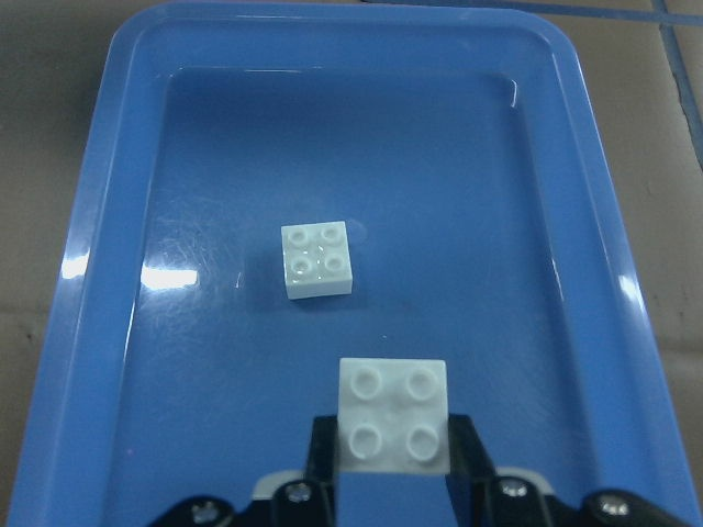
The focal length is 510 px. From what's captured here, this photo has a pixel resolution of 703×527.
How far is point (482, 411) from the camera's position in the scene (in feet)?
0.74

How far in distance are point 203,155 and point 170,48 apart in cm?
7.0

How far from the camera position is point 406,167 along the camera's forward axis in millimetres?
278

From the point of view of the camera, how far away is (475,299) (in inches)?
9.78

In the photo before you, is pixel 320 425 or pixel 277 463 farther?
pixel 277 463

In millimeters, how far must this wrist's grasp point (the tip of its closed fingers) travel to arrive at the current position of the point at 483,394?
84

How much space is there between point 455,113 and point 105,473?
25.1 cm

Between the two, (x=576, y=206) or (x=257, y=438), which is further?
(x=576, y=206)

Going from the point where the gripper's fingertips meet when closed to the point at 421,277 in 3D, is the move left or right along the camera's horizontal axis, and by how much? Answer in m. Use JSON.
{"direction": "right", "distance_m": 0.021}

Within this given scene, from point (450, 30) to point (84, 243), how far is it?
0.740ft

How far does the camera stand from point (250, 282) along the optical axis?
0.25 metres

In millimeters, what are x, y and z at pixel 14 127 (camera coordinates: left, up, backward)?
(185, 74, -278)

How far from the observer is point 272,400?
224 millimetres

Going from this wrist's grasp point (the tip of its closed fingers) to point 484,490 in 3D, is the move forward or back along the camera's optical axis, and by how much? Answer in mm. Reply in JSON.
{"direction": "back", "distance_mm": 44}

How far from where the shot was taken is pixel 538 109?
299mm

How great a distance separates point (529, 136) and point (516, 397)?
14.9 cm

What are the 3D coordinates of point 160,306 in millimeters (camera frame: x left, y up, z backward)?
(90, -20, -239)

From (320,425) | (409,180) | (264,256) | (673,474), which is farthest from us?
(409,180)

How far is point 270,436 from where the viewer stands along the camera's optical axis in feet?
0.71

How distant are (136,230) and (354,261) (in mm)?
107

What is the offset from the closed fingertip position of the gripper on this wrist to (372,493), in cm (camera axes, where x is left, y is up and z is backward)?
(0.4, -3.7, -5.0)

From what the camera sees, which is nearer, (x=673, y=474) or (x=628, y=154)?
(x=673, y=474)

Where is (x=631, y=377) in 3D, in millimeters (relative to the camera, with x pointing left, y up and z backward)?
(-122, -50, -224)

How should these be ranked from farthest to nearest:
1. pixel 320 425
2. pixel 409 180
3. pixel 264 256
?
pixel 409 180, pixel 264 256, pixel 320 425

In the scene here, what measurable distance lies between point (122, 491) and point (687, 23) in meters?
0.43

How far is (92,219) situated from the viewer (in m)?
0.22

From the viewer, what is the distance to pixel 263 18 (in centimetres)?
28.4
